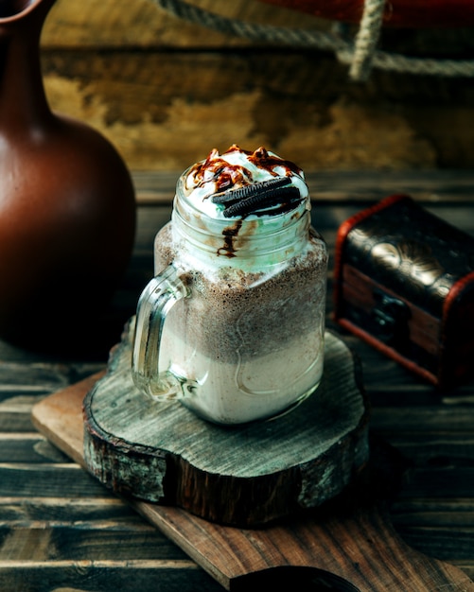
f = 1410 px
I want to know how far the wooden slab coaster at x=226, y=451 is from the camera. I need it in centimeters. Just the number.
81.7
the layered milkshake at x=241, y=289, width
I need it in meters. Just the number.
0.105
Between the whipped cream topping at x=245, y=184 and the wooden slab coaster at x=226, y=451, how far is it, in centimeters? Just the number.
15.9
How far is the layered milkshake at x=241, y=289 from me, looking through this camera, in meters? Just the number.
0.769
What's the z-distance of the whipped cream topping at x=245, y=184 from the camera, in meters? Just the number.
0.768
